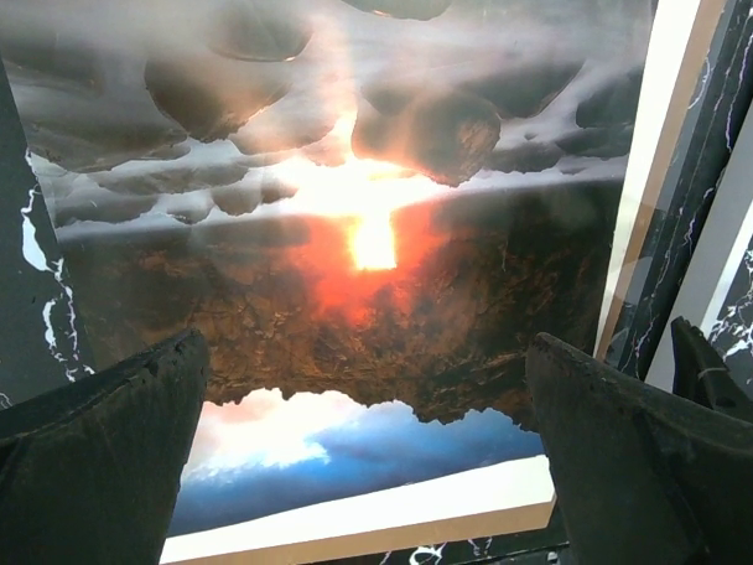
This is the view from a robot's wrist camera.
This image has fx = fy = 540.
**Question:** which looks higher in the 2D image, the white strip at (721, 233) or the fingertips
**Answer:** the white strip at (721, 233)

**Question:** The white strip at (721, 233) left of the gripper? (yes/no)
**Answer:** no

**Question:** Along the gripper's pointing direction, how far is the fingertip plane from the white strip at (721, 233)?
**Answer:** 14.9 centimeters

